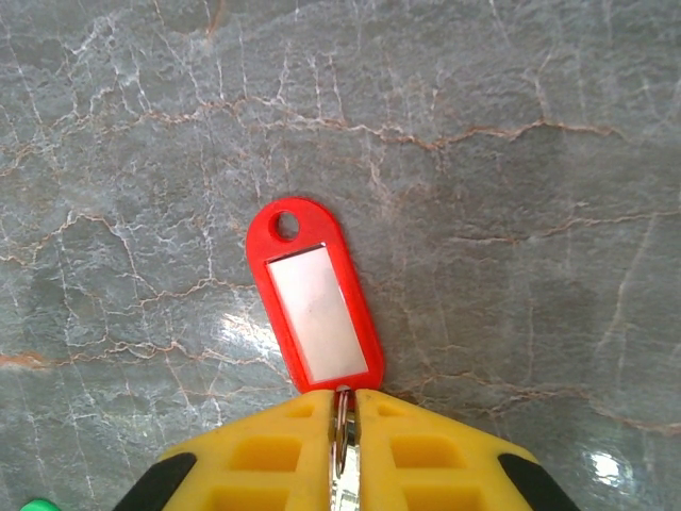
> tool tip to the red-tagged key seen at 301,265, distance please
1.3in
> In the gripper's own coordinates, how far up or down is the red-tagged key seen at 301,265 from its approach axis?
1.2in up
